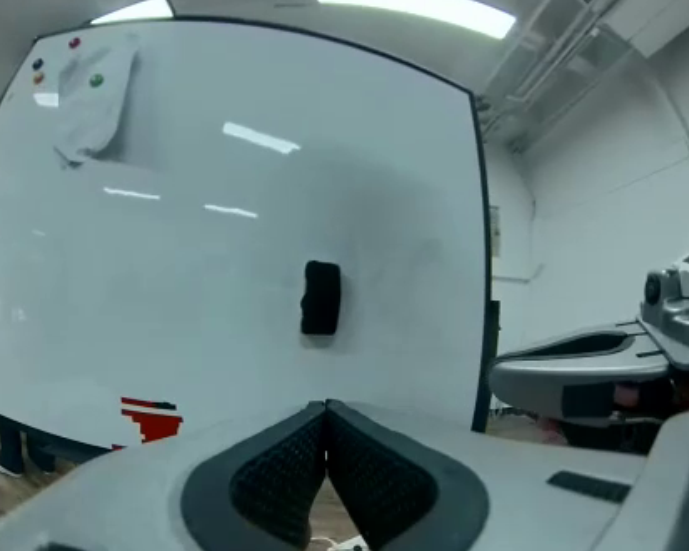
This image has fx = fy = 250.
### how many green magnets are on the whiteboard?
one

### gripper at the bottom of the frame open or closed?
closed, tips touching

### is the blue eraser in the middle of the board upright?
it's black, not blue, and yes, upright

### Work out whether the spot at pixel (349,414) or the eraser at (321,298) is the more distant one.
The eraser at (321,298)

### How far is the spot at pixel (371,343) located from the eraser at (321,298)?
0.133 m

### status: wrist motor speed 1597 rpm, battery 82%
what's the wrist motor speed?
The wrist motor speed is 1597 rpm.

